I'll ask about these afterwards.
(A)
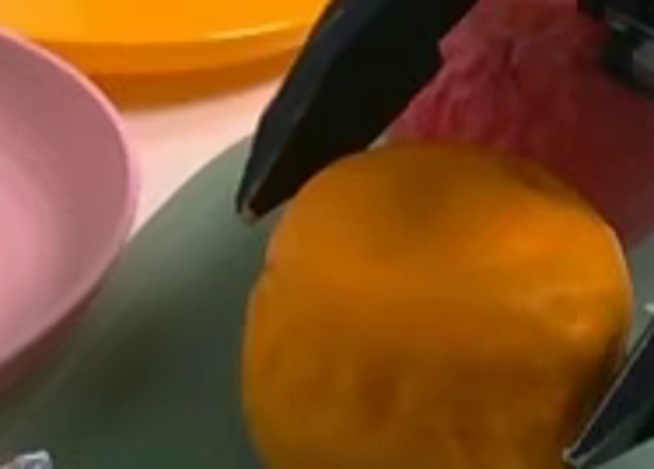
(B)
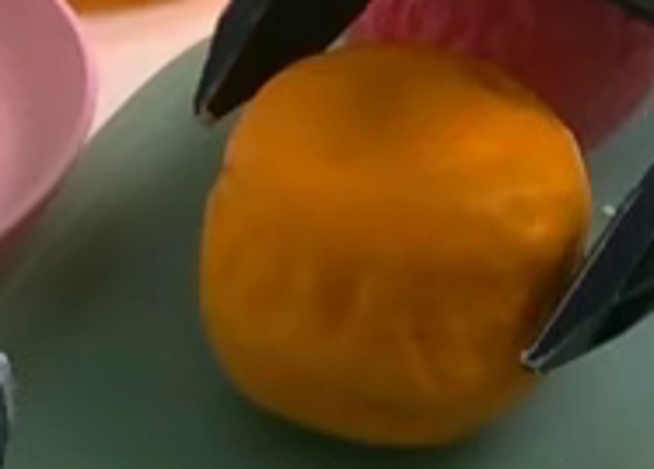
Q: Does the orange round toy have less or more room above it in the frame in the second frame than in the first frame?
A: less
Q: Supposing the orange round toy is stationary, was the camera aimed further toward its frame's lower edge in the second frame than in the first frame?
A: yes
